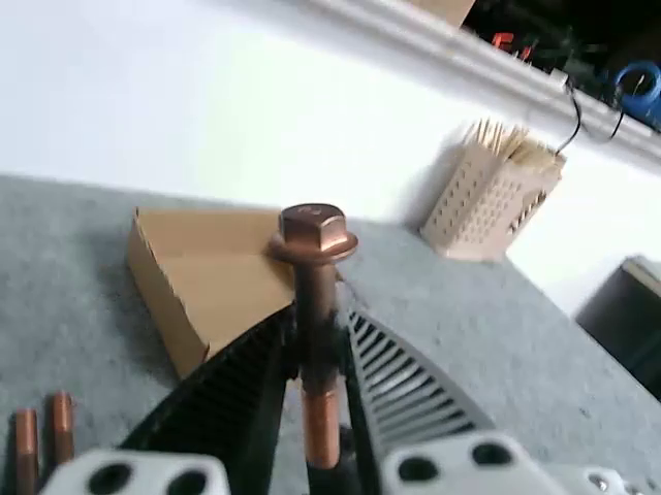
Input: How far is the spot at (284,365) from me, looking through this camera?
Output: 11.2 cm
Input: Find the distance between the copper bolt near (312,241) and the camera.
Output: 10.8 cm
Input: I'd like the distance from the camera to the spot at (616,422).
Output: 51.4 cm
Input: Which is nearer to us in this shot, the spot at (119,315) or the spot at (521,432)?
Output: The spot at (119,315)
